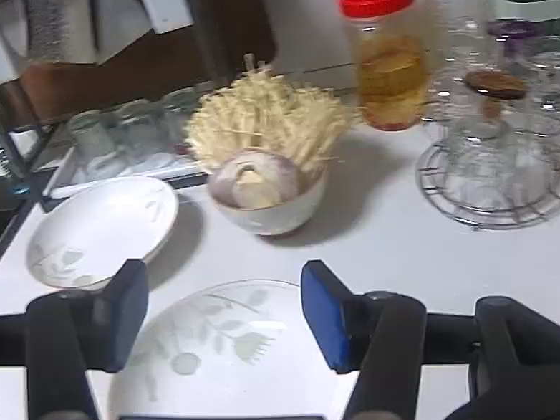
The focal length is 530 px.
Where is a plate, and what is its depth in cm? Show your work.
Location: (119, 220)
Edges: (30, 271), (175, 193)
Apparent span = sqrt((175 - 30)^2 + (271 - 193)^2) = 165 px
Physical span: about 18.6 cm
Depth = focal length * physical span / apparent span = 530 * 18.6 / 165 = 59.7 cm
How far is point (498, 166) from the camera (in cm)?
40.5
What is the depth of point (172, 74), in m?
0.66
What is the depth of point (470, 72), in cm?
41.8
